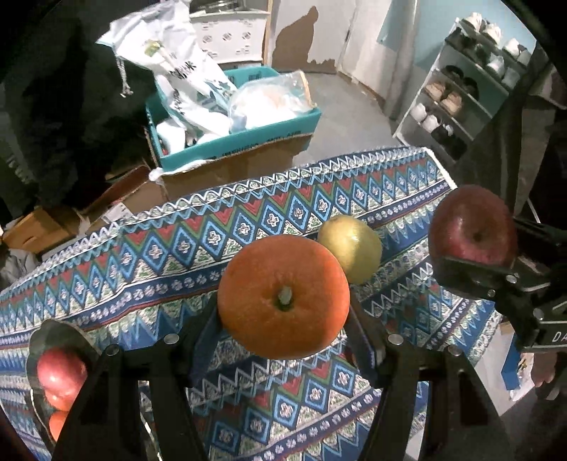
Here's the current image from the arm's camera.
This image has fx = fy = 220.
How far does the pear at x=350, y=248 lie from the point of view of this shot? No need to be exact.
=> 21 centimeters
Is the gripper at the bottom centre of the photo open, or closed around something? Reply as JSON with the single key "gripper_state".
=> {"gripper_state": "closed around something"}
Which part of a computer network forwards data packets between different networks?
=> A router
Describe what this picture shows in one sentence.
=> A gripper holds a round orange fruit above a blue patterned cloth, with a yellowish fruit behind it, a dark dish of reddish items at the lower left, another black gripper holding a dark red fruit at the right, and a teal bin and a shoe rack in the background.
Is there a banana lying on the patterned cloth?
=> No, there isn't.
